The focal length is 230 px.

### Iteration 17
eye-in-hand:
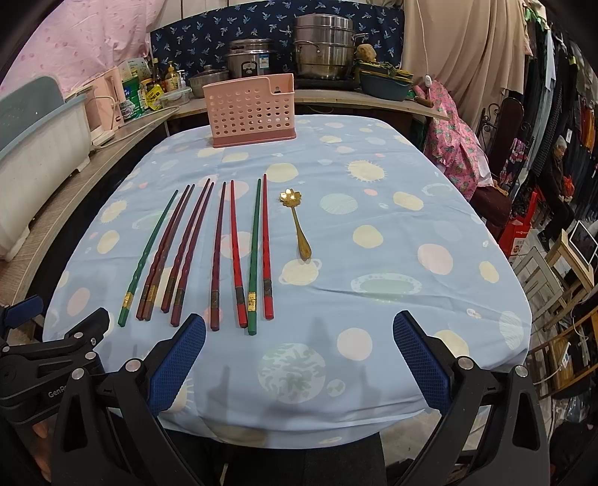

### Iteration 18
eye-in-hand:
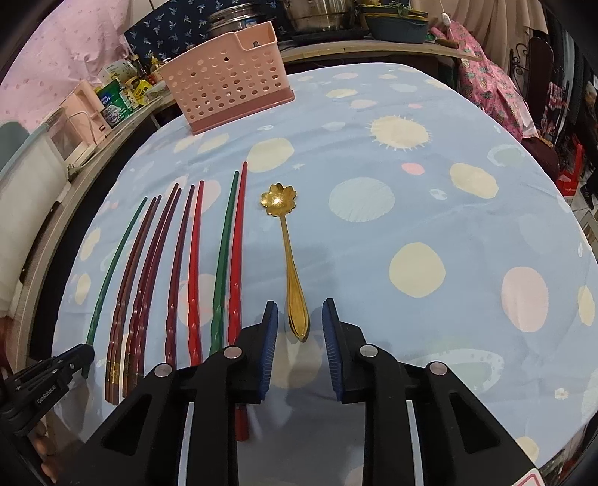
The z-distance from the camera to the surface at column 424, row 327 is 4.2 inches.
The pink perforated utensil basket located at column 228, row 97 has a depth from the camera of 11.4 inches.
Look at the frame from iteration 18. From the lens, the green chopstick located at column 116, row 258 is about 8.2 inches away.
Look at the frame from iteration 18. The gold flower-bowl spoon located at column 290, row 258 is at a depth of 5.9 inches.
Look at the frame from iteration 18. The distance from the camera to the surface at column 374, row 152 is 7.5 inches.
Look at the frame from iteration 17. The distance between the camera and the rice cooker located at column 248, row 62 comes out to 29.4 inches.
